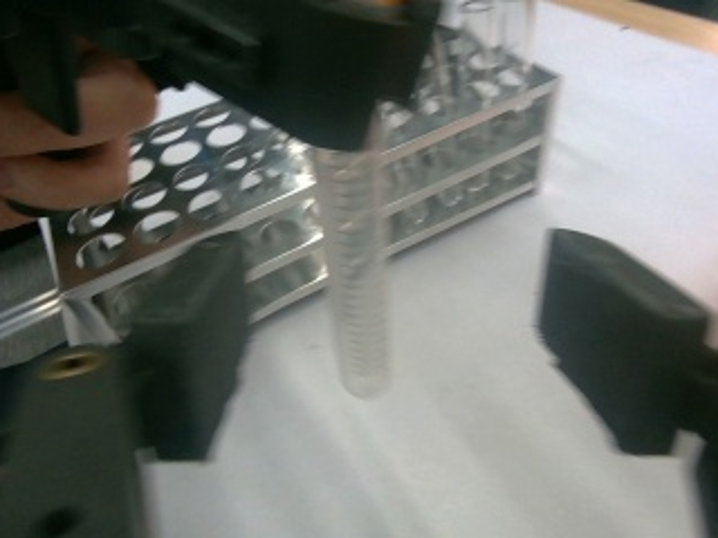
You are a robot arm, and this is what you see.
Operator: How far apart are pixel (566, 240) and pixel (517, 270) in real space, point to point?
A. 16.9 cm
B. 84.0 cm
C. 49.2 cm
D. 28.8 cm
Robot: A
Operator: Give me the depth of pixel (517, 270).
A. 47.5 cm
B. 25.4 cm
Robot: B
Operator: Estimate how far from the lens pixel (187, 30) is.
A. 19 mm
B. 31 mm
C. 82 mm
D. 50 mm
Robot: C
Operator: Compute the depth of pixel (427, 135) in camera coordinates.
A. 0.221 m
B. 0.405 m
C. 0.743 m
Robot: A
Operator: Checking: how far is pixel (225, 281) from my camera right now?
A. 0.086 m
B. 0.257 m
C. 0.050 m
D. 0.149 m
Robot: A
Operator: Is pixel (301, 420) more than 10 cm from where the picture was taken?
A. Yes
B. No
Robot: A
